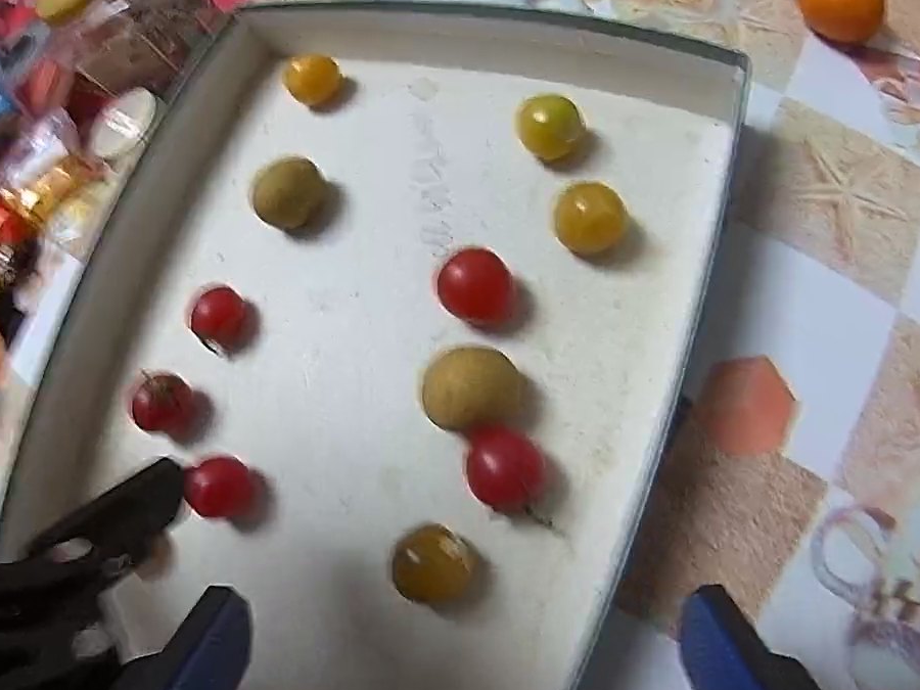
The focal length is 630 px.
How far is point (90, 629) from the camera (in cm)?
9.7
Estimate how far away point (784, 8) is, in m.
0.194
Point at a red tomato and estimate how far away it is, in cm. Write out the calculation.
Location: (475, 281)
Edge pixels: (441, 267), (512, 303)
Span in pixels = sqrt((512 - 441)**2 + (303 - 267)**2) = 80 px
Physical span ~ 2.3 cm
Depth = focal length * physical span / span in pixels = 630 * 2.3 / 80 = 18.1 cm
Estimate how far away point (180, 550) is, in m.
0.204
